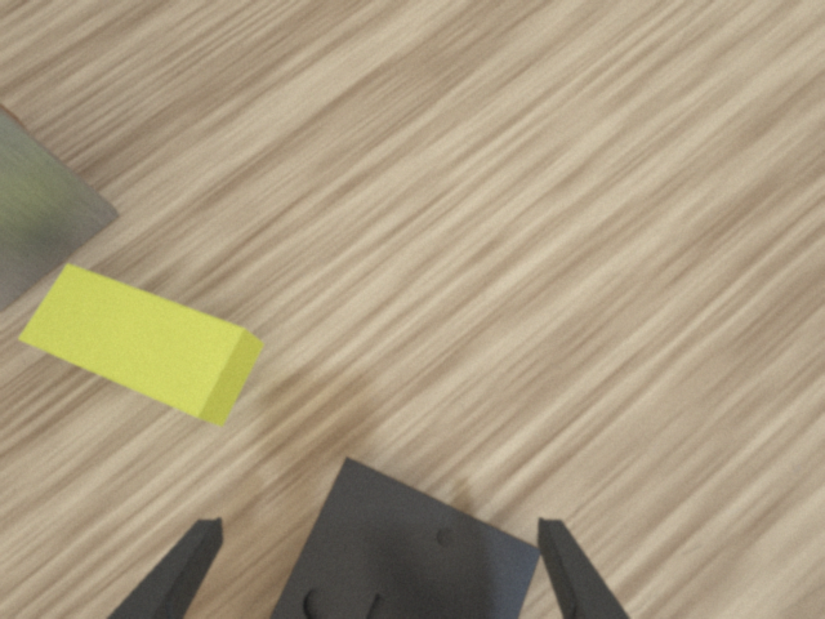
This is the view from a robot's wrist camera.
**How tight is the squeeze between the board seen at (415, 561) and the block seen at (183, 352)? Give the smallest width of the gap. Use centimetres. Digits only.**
6.2

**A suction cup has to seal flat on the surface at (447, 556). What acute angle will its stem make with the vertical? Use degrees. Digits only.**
0

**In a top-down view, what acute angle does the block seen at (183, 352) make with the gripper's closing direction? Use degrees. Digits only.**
22

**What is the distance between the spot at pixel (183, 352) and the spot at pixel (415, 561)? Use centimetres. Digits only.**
13.2

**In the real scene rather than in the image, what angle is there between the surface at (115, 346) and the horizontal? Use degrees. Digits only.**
0

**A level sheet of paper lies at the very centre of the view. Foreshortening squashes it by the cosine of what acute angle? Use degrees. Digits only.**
24

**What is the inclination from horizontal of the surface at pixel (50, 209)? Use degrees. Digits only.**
80

